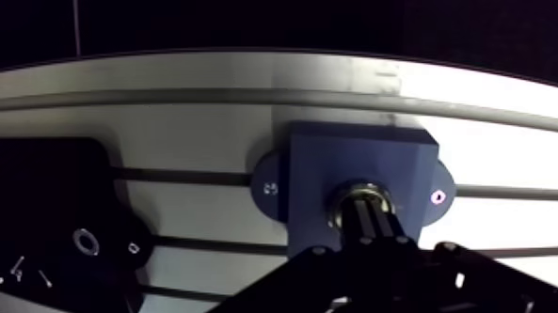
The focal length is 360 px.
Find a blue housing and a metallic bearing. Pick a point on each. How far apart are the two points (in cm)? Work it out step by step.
Blue housing: at (310, 160), depth ≈ 17.5 cm
Metallic bearing: at (360, 190), depth ≈ 17.7 cm
Gap across the image ≈ 2.9 cm
Depth gap = 17.7 − 17.5 = 0.2 cm
Distance = √(gap across the image² + depth gap²) = √(2.9² + 0.2²) = 2.9 cm
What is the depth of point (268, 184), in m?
0.199
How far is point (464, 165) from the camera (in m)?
0.201
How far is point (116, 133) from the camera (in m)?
0.198
